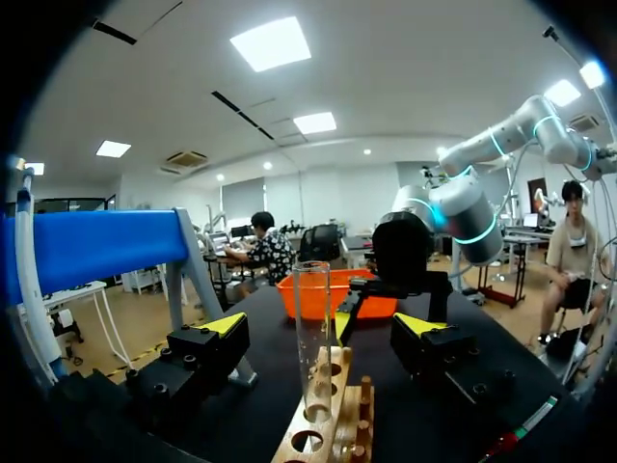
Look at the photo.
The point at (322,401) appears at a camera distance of 11.0 cm.
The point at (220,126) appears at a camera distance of 249.0 cm.
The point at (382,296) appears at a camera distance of 26.1 cm.
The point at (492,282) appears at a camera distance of 217.7 cm.
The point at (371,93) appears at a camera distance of 206.4 cm.
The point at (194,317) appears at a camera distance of 206.2 cm.
